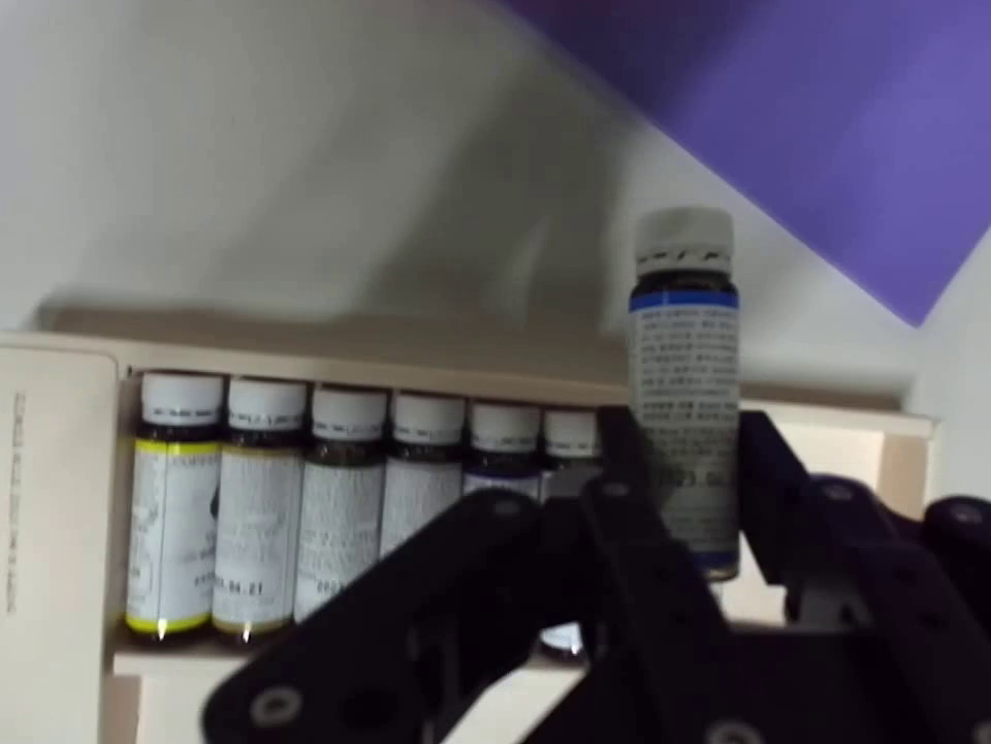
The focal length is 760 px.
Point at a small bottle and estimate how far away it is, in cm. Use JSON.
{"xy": [684, 352], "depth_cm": 15.6}
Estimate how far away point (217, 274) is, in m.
0.233
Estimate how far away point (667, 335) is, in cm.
15.8
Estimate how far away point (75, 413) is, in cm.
21.0
